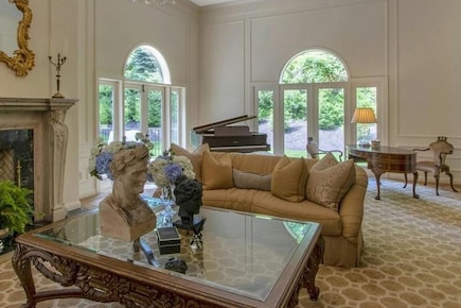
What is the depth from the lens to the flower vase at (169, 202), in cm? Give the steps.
Edge pixels: (169, 185), (170, 224)
Physical size parallel to the image plane ≈ 30.2 cm
Size in pixels = sqrt((170 - 169)^2 + (224 - 185)^2) = 39 px
Focal length ≈ 310 px
Distance = focal length * physical size / size in pixels = 310 * 30.2 / 39 = 240.1 cm
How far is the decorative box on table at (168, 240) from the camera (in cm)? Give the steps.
Edge pixels: (167, 226), (167, 254)
Physical size parallel to the image plane ≈ 17.0 cm
Size in pixels = 254 - 226 = 28 px
Distance = focal length * physical size / size in pixels = 310 * 17.0 / 28 = 188.2 cm
